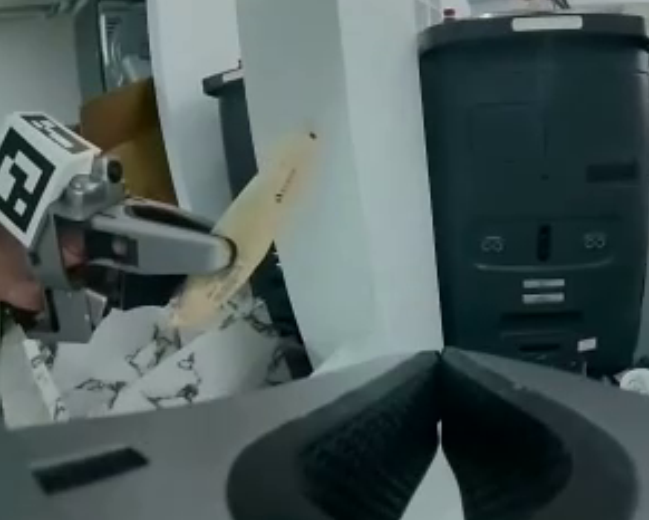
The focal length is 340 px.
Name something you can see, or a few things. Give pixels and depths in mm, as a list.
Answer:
- packet (262, 206): 254 mm

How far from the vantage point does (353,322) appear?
2.016ft

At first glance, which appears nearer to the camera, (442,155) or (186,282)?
(186,282)

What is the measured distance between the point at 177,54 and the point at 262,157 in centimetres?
89.9

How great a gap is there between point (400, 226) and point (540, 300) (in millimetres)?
416

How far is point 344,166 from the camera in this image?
1.529 feet

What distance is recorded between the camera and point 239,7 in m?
0.465

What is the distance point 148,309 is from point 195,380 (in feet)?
1.456

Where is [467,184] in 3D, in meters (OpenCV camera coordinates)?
(0.291, -0.154, 0.642)

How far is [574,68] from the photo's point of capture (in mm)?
436

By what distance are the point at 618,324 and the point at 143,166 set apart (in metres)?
1.709

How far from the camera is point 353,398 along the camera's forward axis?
0.284 ft

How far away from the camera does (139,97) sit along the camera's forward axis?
3.868 ft

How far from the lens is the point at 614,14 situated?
328 mm

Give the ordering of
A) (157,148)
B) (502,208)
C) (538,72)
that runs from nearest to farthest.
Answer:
1. (538,72)
2. (502,208)
3. (157,148)

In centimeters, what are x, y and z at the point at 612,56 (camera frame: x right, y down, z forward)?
(52.0, -37.2, 39.5)

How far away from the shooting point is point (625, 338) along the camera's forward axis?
2.146ft

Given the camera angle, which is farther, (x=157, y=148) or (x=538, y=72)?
(x=157, y=148)
